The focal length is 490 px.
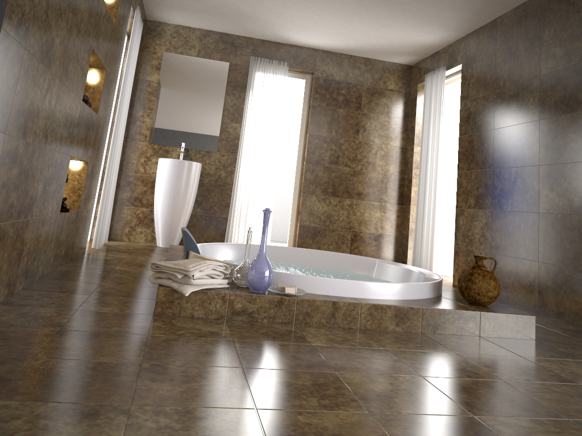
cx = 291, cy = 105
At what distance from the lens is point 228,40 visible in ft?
19.3

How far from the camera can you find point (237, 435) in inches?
47.1

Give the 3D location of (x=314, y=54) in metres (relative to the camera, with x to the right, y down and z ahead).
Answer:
(0.29, -0.63, 6.09)

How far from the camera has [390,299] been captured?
105 inches

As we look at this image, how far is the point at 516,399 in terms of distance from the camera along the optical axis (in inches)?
65.7

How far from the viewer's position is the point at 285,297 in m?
2.40

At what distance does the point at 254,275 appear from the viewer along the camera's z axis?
2.41 metres

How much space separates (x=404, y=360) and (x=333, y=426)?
79 centimetres

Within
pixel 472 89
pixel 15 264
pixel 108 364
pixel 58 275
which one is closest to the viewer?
pixel 108 364

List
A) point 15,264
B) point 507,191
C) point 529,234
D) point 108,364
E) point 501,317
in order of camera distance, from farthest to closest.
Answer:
point 507,191 > point 529,234 > point 501,317 > point 15,264 > point 108,364

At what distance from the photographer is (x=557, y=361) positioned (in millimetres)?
2243

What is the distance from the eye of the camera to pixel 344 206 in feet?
19.1

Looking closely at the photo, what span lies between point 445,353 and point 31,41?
7.36 ft

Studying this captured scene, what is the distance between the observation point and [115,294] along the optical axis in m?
2.60

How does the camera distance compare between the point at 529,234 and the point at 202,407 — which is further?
the point at 529,234

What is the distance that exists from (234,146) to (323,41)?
5.31 feet

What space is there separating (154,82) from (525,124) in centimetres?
385

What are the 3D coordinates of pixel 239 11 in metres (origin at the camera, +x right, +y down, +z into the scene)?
(-0.54, -0.99, 5.17)

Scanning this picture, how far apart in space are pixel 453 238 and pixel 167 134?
3.46 meters

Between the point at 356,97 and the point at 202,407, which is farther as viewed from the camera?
the point at 356,97

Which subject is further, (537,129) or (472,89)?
(472,89)

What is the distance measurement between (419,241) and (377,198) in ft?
2.55

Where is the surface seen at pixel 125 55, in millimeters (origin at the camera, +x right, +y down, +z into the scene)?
(-1822, -548, 5402)
